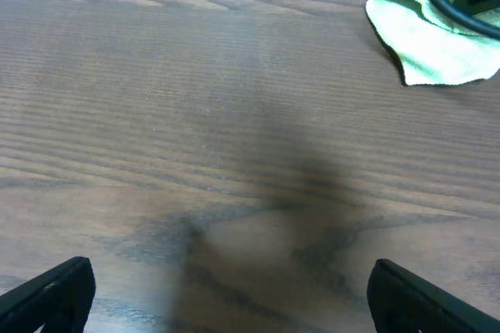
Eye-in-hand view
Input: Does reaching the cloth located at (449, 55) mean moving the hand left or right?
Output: Right.
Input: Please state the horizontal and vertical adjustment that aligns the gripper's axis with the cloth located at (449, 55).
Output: Right 7.2 in; up 1.8 in.
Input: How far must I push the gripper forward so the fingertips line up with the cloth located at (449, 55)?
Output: 7.5 in.
